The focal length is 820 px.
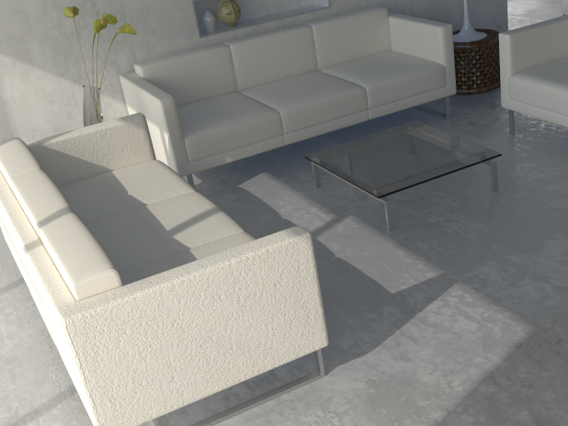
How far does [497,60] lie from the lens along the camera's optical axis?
5609 millimetres

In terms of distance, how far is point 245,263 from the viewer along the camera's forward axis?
99.7 inches

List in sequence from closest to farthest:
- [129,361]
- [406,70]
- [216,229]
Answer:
[129,361] < [216,229] < [406,70]

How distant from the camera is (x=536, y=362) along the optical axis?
9.00 ft

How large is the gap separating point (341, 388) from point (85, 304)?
931 mm

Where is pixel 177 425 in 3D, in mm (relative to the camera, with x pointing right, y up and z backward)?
(-359, -721, -2768)

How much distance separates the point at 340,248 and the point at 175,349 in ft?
4.65

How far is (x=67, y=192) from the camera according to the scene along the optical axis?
12.8ft

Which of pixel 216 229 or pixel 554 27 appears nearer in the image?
pixel 216 229

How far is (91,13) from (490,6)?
293cm

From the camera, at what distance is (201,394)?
261cm

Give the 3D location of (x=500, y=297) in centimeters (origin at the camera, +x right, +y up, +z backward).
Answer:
(86, -34, -316)

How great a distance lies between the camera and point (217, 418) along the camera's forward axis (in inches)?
108

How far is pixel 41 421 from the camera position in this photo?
292 centimetres

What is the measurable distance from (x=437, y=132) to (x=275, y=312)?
2147 millimetres

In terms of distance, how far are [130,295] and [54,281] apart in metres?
0.31

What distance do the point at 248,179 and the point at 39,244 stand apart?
2.04 metres

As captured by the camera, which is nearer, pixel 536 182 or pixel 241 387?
pixel 241 387

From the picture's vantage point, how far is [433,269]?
3.45 m

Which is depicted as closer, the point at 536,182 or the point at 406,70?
the point at 536,182

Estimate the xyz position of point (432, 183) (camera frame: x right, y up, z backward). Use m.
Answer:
(0.79, 0.16, -4.30)

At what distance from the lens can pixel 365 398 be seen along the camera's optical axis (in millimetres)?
2722

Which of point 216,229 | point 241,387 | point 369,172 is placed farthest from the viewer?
point 369,172
